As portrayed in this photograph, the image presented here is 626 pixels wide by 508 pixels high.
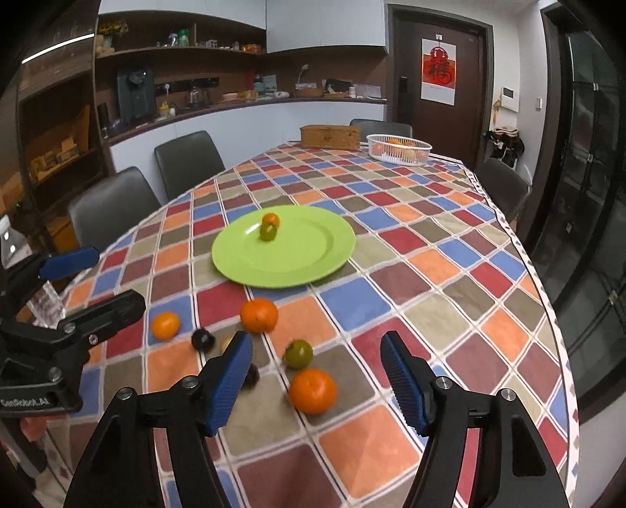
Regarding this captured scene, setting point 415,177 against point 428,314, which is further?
point 415,177

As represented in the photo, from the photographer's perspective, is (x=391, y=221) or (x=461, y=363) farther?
(x=391, y=221)

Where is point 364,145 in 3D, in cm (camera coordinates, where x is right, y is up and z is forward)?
(22.5, 59.2, 102.4)

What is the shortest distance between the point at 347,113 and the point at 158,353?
2034 mm

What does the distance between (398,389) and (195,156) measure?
50.99 inches

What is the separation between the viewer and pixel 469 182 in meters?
0.667

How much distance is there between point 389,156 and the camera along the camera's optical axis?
789 mm

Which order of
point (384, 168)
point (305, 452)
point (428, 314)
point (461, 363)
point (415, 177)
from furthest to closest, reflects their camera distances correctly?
point (384, 168), point (415, 177), point (428, 314), point (461, 363), point (305, 452)

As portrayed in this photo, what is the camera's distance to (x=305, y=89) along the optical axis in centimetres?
169.7

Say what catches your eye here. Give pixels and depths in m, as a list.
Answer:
- green plate [305, 270]: 0.312 m

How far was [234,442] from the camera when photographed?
0.159 m

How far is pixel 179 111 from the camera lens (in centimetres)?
120.2

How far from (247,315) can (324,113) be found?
6.570ft

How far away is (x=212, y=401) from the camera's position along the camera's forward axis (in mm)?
67

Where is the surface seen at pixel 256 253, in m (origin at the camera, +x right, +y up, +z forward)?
(-0.091, 0.025, 0.359)

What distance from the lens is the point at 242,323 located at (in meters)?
0.241

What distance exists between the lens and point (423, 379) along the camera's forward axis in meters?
0.077

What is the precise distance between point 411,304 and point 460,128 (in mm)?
2361
